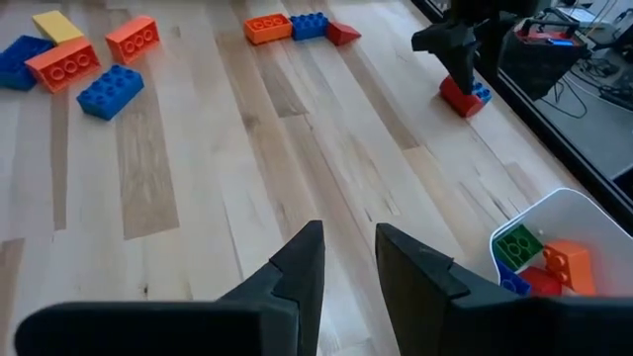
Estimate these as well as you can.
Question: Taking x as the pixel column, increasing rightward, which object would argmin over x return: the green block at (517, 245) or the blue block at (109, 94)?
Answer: the blue block

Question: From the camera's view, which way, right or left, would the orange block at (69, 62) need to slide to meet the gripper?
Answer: right

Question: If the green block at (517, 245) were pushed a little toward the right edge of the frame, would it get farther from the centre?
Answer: yes

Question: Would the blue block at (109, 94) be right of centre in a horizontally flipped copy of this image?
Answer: yes

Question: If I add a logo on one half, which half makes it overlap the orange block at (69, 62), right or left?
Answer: left

